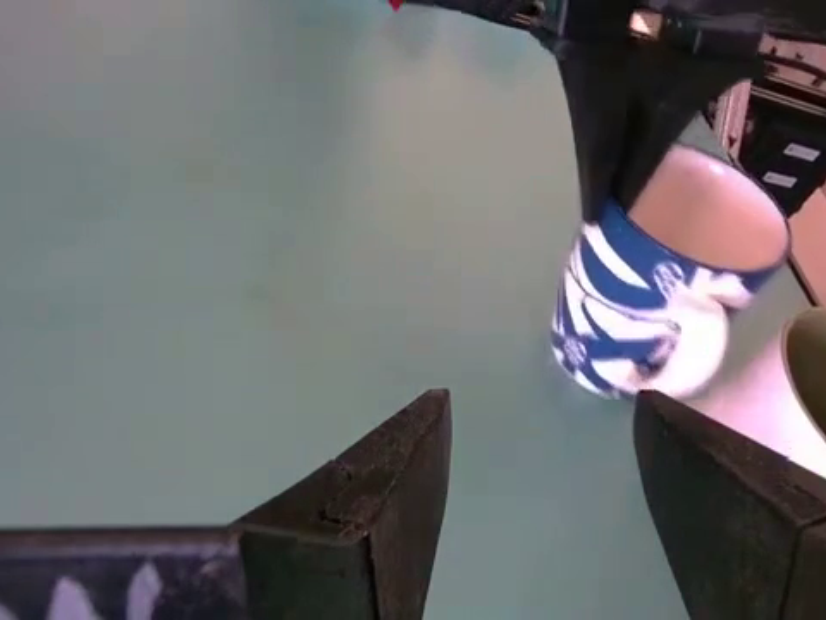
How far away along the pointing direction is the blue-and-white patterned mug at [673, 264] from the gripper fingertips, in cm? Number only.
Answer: 9.9
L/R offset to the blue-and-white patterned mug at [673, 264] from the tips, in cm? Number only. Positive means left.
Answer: -5.4
